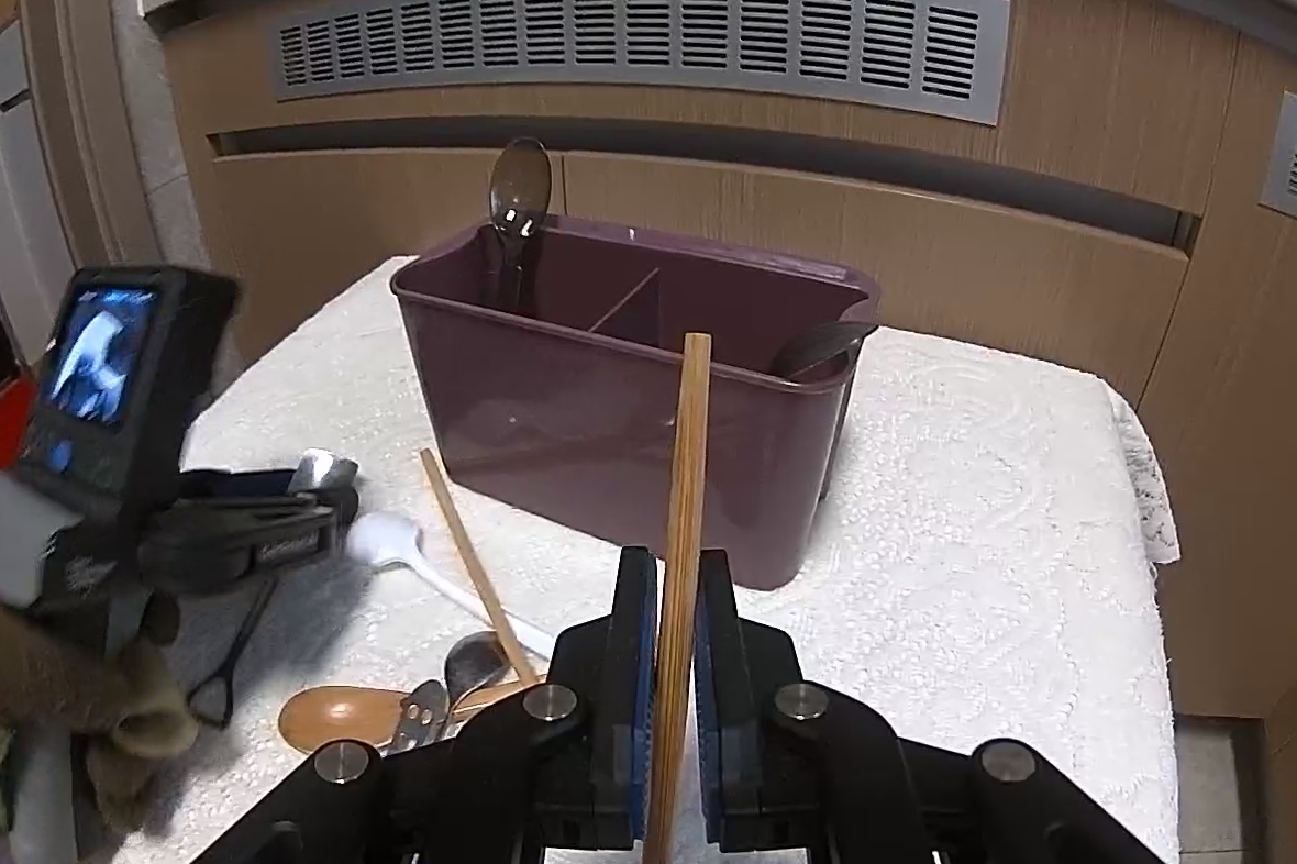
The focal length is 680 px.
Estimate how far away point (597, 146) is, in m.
0.46
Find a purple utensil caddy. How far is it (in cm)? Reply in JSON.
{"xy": [621, 414], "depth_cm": 24.4}
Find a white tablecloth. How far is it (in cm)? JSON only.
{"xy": [984, 527], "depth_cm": 29.1}
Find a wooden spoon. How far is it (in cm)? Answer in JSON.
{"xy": [335, 719], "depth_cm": 20.4}
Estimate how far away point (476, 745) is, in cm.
6.7
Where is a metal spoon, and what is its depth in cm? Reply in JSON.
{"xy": [473, 658], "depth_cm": 23.5}
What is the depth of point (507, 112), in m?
0.45
